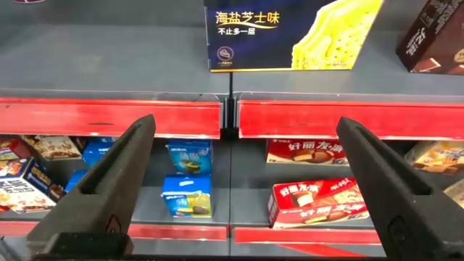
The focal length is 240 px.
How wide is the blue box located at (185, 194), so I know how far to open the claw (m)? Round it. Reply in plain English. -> My estimate is 0.10 m.
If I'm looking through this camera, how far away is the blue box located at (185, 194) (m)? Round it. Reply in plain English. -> I'd estimate 0.50 m.
